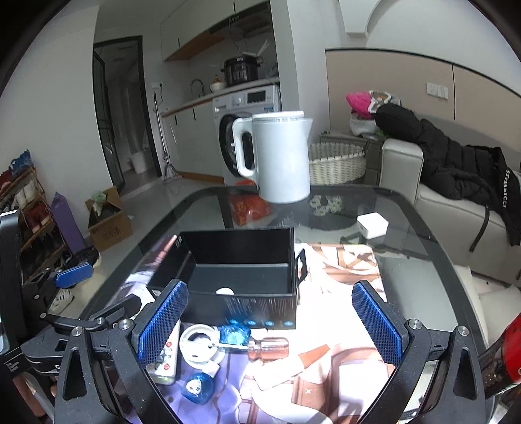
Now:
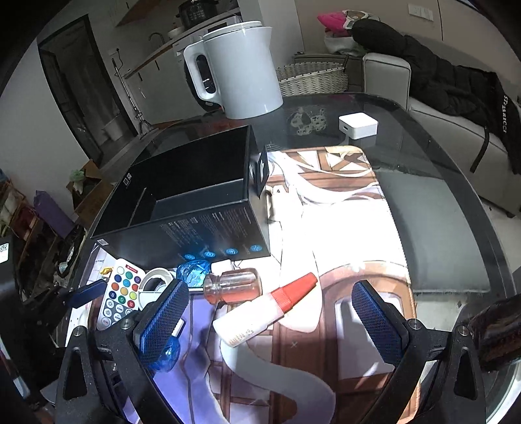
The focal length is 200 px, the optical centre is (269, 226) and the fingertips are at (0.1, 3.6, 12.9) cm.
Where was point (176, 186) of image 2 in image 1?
[218, 257]
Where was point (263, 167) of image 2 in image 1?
[301, 266]
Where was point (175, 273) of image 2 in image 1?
[218, 332]
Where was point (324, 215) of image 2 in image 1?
[338, 302]
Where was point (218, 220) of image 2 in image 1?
[270, 303]
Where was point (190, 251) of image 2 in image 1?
[235, 318]
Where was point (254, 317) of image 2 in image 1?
[284, 371]
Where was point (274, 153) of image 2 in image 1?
[303, 246]
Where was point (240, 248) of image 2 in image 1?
[276, 322]
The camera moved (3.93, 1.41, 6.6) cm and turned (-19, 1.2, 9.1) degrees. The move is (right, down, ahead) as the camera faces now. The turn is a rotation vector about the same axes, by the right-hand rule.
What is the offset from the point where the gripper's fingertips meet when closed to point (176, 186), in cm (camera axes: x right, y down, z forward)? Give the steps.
Match in image 1: (218, 257)
Lens distortion: too large to triangulate
Depth by eye ≈ 24.2 cm
Right of the camera ≈ -12.5 cm
Down from the camera ≈ -5.3 cm
Offset = (right, down, depth) − fingertips = (-12.5, -5.3, 24.2) − (0.1, 3.6, 12.9) = (-12.6, -8.9, 11.3) cm
Between the fingers? no
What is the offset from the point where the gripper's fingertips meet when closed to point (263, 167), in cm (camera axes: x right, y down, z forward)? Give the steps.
Match in image 1: (301, 266)
Lens distortion: small
Without the rotation = (301, 266) rotated by (19, -1.2, -9.1) degrees = (297, 194)
Shift in x = 297 − 263 = 34 px
Pixels from centre = 297 − 269 = 28 px
Depth = (focal length × move right − pixels from centre × move ahead) / shift = (200 × 3.93 − 28 × 6.6) / 34 = (786 − 184.8) / 34 = 601.2 / 34 = 17.7 cm
Right of the camera = (x − centre x) × depth / focal length = (263 − 269) × 17.7 / 200 = -0.5 cm
Down from the camera = (y − centre y) × depth / focal length = (167 − 226) × 17.7 / 200 = -5.2 cm
Offset = (right, down, depth) − fingertips = (-0.5, -5.2, 17.7) − (0.1, 3.6, 12.9) = (-0.6, -8.8, 4.8) cm
Between the fingers? no
